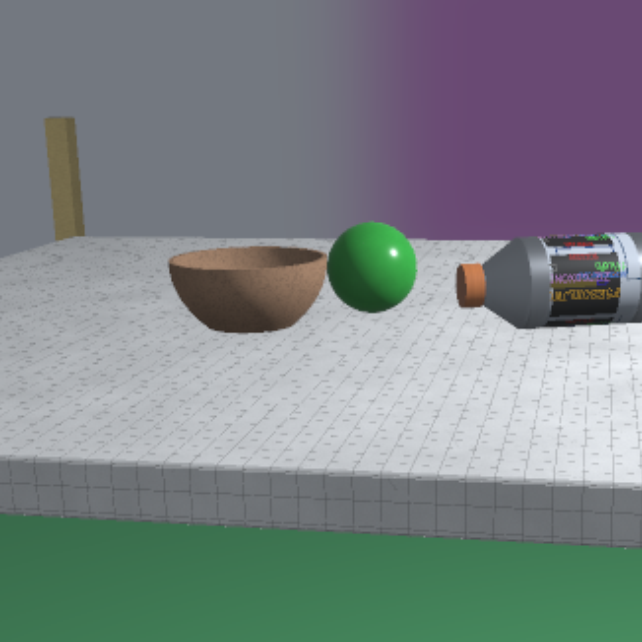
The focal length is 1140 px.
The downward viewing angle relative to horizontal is 12 degrees.
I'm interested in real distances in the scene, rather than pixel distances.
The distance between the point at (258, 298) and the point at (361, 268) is 8.8 cm.
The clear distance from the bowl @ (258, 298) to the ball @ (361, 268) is 0.6 cm.
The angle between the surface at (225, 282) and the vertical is 8 degrees.
